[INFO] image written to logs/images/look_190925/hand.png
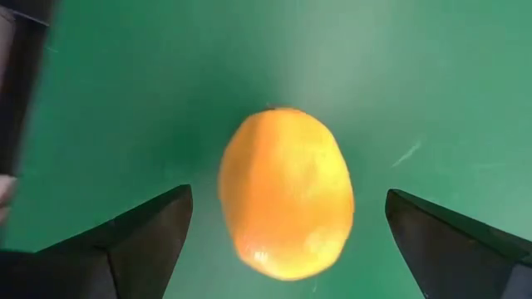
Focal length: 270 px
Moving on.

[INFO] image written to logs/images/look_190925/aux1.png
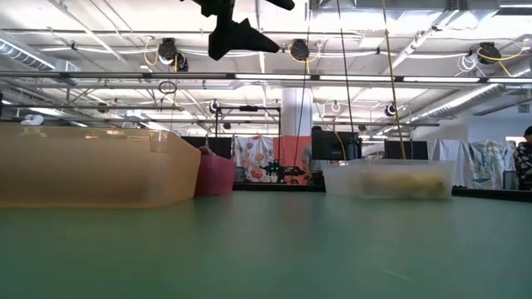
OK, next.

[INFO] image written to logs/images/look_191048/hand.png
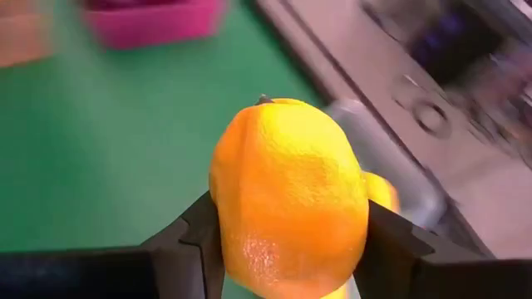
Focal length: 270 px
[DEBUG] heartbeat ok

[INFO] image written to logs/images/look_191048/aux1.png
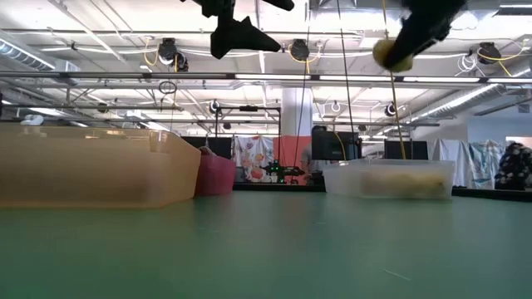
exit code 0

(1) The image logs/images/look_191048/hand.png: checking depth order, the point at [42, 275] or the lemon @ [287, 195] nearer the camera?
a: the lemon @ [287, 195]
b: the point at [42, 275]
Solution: b
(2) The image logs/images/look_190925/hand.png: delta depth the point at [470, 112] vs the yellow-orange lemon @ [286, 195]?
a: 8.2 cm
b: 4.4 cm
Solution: b
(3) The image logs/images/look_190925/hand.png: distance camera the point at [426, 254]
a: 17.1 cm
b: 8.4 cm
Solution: b
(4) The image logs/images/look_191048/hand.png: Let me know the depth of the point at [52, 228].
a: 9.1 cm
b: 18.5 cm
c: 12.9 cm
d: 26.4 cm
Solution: d
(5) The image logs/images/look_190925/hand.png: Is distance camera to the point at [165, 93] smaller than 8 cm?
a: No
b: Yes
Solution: a
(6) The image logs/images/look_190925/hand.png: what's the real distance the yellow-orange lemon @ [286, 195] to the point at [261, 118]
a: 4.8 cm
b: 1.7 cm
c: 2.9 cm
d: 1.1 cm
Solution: c
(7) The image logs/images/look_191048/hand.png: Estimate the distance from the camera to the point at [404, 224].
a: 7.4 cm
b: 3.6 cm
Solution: a
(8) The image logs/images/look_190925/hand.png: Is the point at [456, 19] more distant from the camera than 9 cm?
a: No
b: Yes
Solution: b
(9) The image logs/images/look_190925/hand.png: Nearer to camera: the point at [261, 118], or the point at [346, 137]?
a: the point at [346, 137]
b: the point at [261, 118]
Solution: b
